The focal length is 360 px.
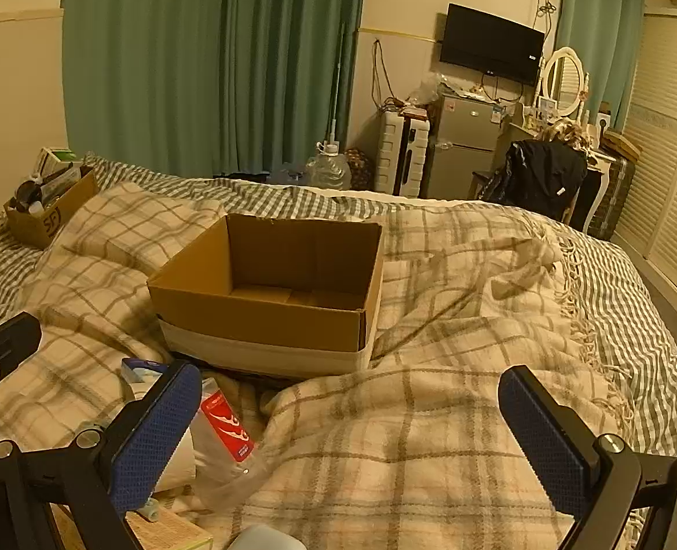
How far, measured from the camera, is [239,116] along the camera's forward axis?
227.5cm

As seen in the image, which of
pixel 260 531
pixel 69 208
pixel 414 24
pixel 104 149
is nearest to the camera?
pixel 260 531

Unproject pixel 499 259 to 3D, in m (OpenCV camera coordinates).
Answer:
(0.214, -0.019, 0.441)

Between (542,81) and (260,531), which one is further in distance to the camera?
(542,81)

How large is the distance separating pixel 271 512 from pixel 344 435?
7.6cm

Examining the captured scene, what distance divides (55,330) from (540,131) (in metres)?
2.526

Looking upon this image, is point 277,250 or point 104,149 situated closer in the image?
point 277,250

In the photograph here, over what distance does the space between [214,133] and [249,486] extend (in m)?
2.415

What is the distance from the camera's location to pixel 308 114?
2299 mm

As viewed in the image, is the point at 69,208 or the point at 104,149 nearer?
the point at 69,208

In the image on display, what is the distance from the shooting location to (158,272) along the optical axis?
0.334m

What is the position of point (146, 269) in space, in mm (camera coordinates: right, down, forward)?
(-258, -5, 429)

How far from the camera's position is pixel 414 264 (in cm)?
50.9

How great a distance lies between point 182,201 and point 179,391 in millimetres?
574

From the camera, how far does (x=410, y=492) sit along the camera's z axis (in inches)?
7.16

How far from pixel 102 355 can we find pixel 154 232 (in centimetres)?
24.8

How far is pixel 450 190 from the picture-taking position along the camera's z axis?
2.104m

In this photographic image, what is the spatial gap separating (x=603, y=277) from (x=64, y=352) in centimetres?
79.4

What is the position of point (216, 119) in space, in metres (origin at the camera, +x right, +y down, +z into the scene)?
(-0.852, -1.066, 2.208)

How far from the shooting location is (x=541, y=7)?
5.474ft

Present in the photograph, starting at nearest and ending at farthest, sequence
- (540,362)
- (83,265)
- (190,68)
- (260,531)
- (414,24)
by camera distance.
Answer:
1. (260,531)
2. (540,362)
3. (83,265)
4. (190,68)
5. (414,24)

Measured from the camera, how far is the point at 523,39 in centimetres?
178.0

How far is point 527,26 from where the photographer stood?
1.760 meters
